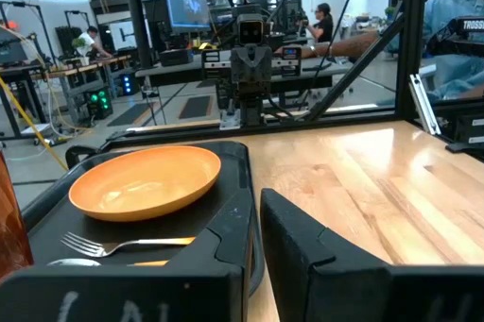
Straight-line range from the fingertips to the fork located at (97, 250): 14.2 inches.
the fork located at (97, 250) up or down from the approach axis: Down.
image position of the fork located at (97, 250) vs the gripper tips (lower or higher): Lower.
